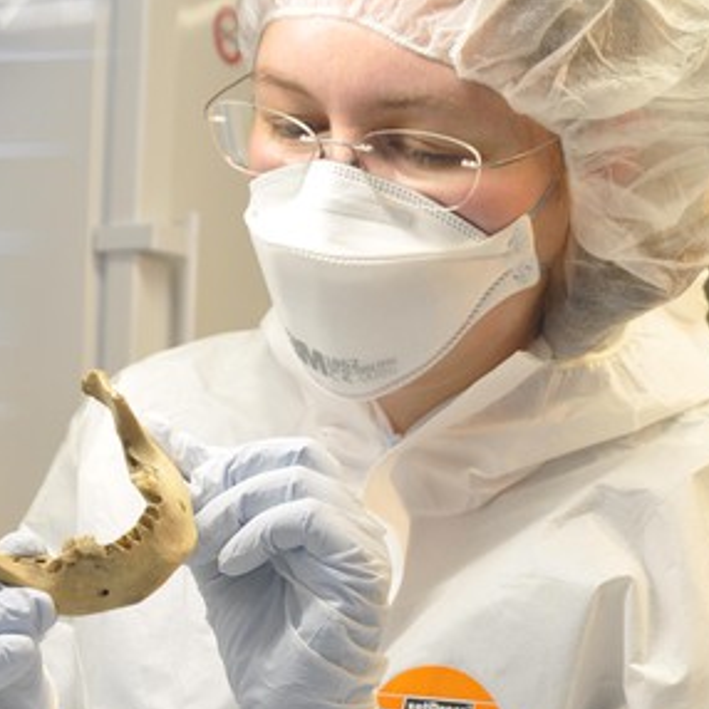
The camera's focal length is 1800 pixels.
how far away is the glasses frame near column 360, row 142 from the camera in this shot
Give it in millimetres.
748 mm
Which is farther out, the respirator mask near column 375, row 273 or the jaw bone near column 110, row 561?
the respirator mask
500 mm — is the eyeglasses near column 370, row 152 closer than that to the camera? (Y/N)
N
